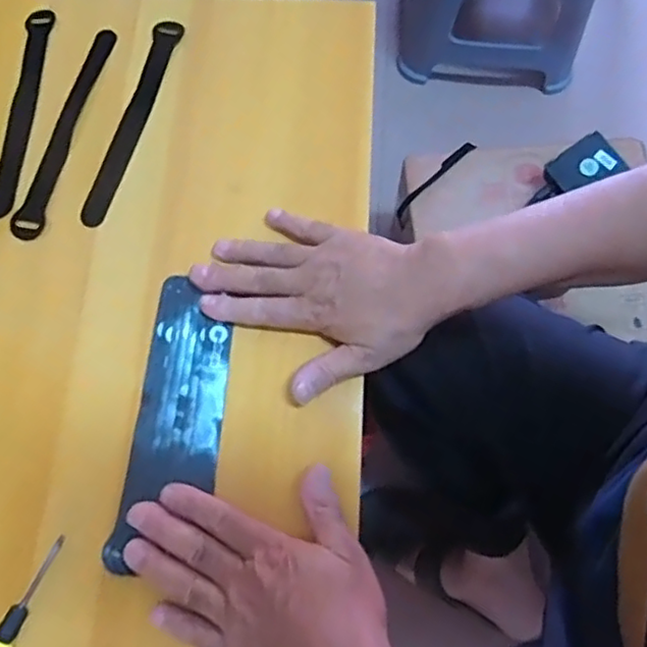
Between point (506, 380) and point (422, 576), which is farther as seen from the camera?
point (422, 576)

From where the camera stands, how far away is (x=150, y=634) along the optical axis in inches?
17.31

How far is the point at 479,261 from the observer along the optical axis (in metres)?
0.42

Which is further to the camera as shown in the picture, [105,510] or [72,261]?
[72,261]

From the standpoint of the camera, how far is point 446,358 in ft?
1.96

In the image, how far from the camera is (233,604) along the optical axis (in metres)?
0.41

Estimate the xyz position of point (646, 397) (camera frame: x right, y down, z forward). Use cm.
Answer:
(27.3, 5.9, 53.9)

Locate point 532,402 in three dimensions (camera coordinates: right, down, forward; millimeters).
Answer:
(191, 68, 587)

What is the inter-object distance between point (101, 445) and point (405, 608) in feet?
1.75

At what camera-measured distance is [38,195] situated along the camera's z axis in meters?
0.51

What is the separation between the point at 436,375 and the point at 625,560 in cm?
22.0

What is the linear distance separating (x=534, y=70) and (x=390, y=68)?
0.803 feet

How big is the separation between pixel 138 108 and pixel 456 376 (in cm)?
37.3

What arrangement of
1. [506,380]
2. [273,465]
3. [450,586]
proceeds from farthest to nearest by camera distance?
1. [450,586]
2. [506,380]
3. [273,465]

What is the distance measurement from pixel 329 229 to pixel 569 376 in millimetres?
265

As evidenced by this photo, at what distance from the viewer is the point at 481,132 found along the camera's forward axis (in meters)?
1.11

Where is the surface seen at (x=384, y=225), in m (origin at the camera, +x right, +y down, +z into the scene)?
(0.103, -0.167, 1.031)

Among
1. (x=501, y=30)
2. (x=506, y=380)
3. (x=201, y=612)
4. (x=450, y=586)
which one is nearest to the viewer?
(x=201, y=612)

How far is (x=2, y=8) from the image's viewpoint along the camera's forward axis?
1.790 ft

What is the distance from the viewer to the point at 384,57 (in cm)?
104.0

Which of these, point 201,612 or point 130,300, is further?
point 130,300

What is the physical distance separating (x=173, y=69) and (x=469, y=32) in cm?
60.1

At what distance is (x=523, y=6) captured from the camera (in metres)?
0.90
